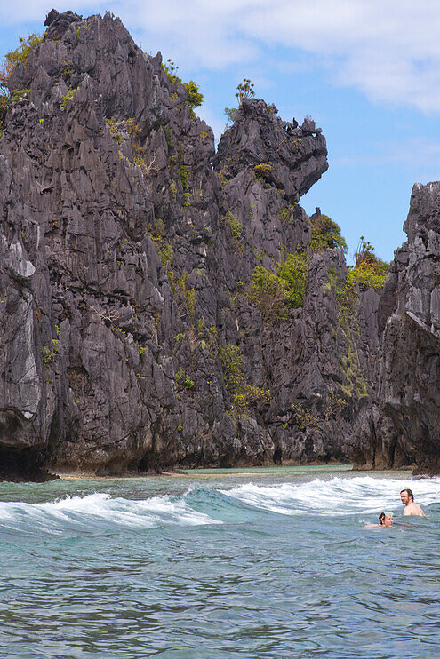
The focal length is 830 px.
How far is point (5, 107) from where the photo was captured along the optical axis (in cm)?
6020

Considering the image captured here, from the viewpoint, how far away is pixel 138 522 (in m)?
19.0

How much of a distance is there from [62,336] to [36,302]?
4461mm

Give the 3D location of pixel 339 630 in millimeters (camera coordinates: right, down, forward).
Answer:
(1316, 3318, 9396)

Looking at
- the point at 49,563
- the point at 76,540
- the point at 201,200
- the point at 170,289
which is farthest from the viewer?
the point at 201,200

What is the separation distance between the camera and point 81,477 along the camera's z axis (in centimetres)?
4557

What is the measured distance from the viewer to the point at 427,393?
143ft

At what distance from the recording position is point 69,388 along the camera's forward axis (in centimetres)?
4730

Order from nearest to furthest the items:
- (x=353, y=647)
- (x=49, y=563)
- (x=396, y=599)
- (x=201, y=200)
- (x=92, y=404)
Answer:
(x=353, y=647) < (x=396, y=599) < (x=49, y=563) < (x=92, y=404) < (x=201, y=200)

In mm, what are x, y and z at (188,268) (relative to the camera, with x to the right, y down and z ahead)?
(-2650, -5045, 68852)

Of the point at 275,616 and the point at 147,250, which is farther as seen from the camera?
the point at 147,250

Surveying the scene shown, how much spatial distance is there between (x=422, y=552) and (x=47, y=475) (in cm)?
2991

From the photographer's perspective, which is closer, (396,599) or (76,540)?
(396,599)

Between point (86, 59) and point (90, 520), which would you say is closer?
point (90, 520)

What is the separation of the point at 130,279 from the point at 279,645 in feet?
143

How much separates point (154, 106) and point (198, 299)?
1615cm

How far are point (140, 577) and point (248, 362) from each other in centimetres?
6681

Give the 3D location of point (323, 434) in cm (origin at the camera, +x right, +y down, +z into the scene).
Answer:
(967, 985, 7887)

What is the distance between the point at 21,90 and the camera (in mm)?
60121

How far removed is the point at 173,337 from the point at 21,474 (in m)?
20.7

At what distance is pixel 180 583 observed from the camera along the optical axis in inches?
475

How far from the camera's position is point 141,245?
52925 millimetres

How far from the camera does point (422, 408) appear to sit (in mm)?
43917
